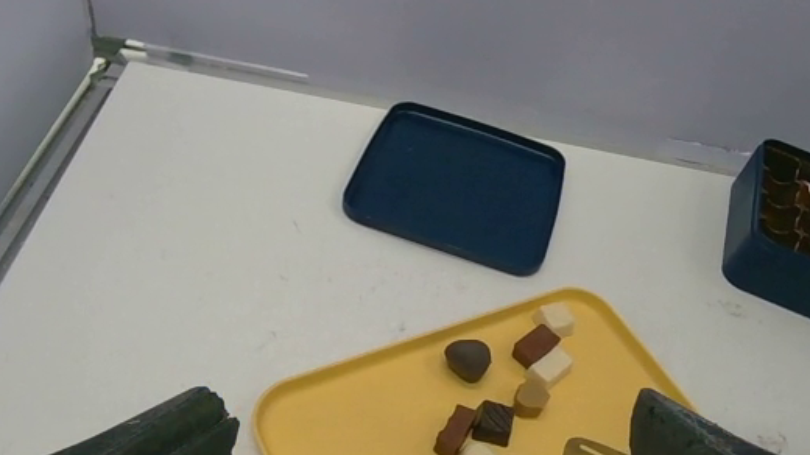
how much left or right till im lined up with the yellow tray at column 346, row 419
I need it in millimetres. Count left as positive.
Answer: +65
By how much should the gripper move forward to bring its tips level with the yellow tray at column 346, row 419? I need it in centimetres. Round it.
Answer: 16
